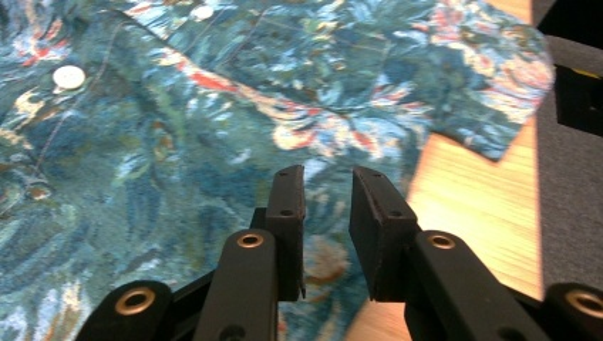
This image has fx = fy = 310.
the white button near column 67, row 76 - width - 2.0 cm
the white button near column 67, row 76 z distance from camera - 20.2 cm
